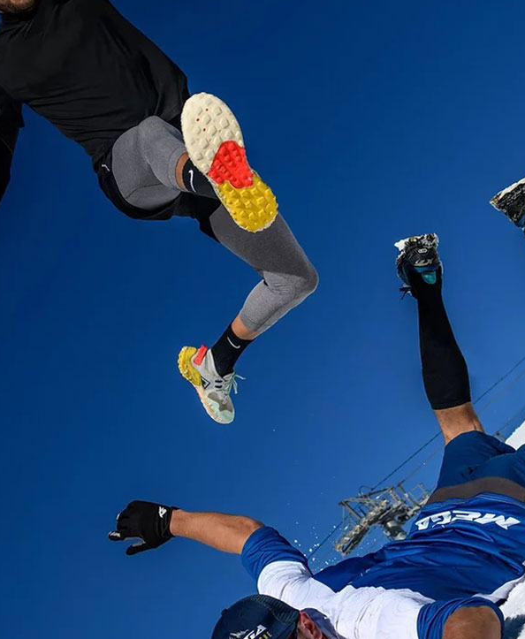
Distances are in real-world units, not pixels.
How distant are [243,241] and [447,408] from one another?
1650mm

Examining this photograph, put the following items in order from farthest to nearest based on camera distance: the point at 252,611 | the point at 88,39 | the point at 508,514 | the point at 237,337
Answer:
1. the point at 237,337
2. the point at 88,39
3. the point at 508,514
4. the point at 252,611

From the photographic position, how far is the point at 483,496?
3.37 m

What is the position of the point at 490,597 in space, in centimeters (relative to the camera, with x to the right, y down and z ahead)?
(85, 104, 303)

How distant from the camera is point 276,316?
170 inches

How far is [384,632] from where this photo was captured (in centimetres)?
261

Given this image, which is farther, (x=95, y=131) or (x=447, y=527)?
(x=95, y=131)

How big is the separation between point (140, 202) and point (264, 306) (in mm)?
805

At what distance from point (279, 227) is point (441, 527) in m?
1.53

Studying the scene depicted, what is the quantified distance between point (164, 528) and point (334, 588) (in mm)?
1262

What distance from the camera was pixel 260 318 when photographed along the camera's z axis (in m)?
4.30

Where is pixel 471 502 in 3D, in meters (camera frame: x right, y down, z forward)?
(0.86, 0.75, 3.35)

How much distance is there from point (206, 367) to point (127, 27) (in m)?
1.86

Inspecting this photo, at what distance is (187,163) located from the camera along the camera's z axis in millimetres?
3561

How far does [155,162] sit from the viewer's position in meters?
3.74

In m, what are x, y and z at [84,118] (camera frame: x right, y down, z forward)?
(-0.86, -0.97, 4.04)

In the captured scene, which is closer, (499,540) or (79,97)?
(499,540)

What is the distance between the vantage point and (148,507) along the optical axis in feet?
14.3

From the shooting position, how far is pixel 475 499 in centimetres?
335

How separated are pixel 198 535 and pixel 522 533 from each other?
1678mm

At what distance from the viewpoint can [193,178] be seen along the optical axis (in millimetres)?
3531

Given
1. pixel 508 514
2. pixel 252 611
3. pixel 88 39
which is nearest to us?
pixel 252 611

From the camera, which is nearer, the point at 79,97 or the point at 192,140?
the point at 192,140
